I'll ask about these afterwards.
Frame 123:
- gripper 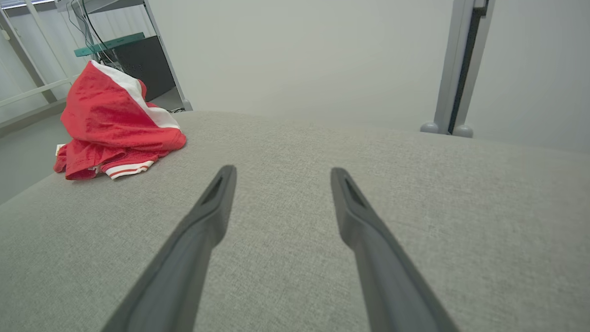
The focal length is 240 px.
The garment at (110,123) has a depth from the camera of 324 millimetres.
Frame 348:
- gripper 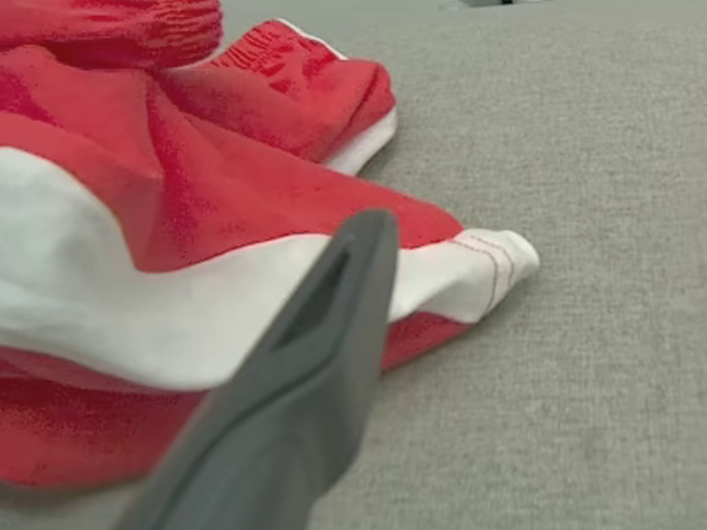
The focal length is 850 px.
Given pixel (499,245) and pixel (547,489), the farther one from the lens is pixel (499,245).
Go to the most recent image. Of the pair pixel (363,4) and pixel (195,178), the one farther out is pixel (363,4).
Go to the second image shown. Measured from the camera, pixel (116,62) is 205 millimetres away.
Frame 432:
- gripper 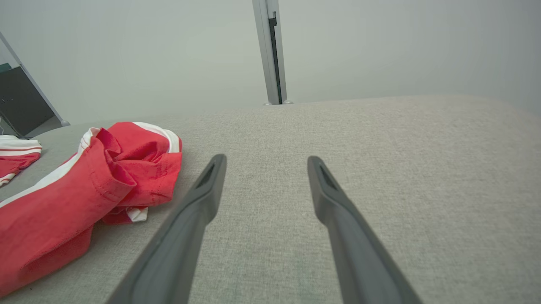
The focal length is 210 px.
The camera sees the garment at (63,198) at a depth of 165 millimetres.
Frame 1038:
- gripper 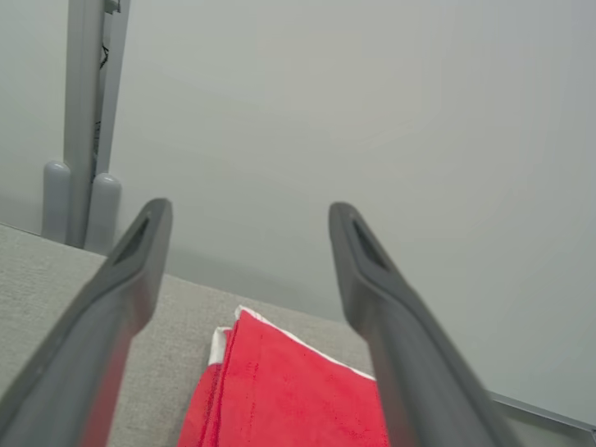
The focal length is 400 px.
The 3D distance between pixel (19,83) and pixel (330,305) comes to 543 millimetres.
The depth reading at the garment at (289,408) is 268 millimetres.
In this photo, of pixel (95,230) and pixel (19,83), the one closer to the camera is pixel (19,83).
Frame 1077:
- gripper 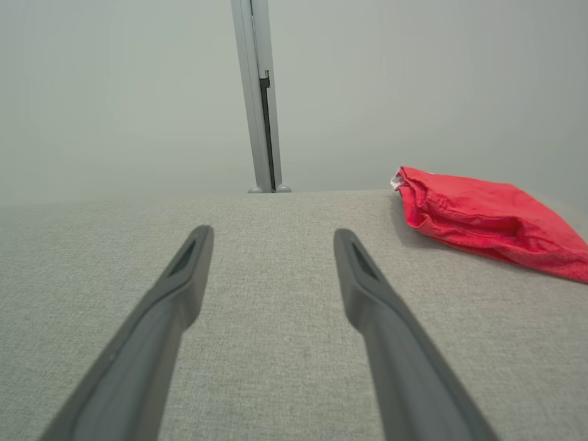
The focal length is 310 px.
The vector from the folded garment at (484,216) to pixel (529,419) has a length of 159 millimetres.
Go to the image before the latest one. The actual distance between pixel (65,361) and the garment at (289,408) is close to 232 millimetres.
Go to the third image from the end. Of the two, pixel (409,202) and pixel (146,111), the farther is pixel (146,111).
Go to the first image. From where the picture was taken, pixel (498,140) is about 525 millimetres away.
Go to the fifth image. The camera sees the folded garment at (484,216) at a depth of 273 millimetres.
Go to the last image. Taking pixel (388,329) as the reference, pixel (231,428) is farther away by 99 millimetres.
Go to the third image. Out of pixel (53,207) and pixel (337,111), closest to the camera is pixel (53,207).
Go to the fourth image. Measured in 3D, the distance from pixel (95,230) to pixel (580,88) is 641 millimetres.
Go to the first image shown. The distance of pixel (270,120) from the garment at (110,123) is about 252 millimetres.
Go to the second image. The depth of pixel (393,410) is 207 millimetres.
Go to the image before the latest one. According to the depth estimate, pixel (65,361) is 60 millimetres from the camera.
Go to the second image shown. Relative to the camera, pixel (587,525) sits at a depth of 171 millimetres.
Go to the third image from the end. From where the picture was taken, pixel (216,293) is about 142 millimetres away.
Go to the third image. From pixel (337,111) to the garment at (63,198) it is 346 millimetres.
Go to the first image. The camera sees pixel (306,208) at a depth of 231 millimetres.
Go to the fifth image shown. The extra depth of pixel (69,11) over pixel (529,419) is 398 millimetres.
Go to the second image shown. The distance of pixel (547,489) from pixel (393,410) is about 44 millimetres.
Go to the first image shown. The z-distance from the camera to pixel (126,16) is 2414 millimetres.
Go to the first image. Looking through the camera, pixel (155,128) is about 374 millimetres away.
